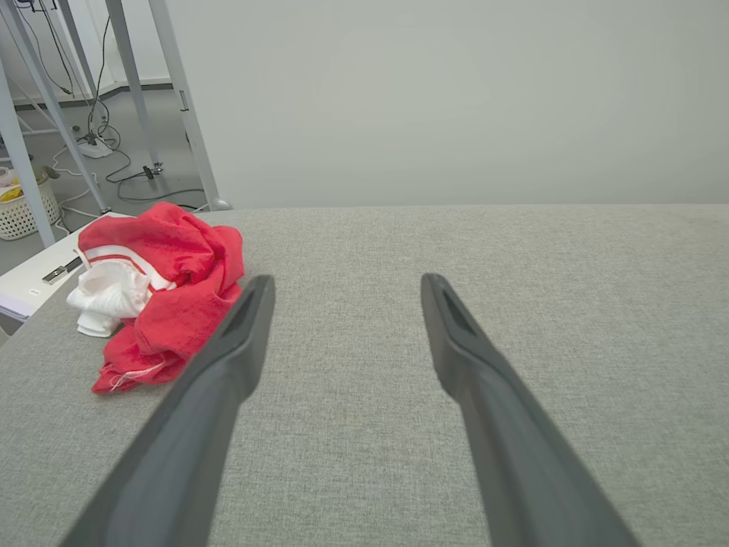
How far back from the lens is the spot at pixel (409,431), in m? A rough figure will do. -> Roughly 0.23 metres
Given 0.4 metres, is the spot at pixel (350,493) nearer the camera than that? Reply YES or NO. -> YES
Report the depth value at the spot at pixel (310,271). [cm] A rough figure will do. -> Roughly 35 centimetres
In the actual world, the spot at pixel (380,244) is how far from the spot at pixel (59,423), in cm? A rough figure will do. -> Roughly 30 centimetres
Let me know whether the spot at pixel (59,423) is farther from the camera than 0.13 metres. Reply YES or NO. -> YES
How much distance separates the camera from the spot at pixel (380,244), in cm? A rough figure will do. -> Roughly 38 centimetres
